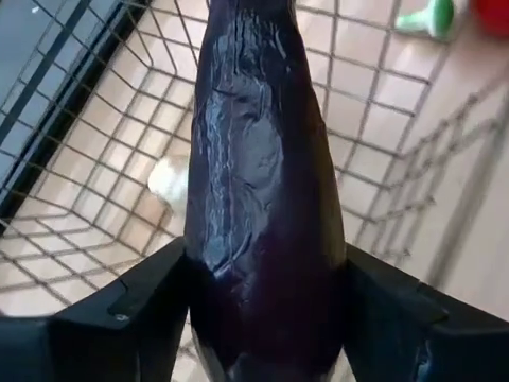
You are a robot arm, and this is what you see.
1. To bring the camera into contact with one of the eggplant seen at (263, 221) or the whitish garlic bulb, which needs less travel?
the eggplant
2. If a gripper meant to grasp the leftmost of the eggplant or the whitish garlic bulb in the image slipped onto the other one, which did it end up grasping?
the eggplant
3. To crop this photo so the whitish garlic bulb is cut out but the eggplant stays in, which side should be trimmed: right or left?
left
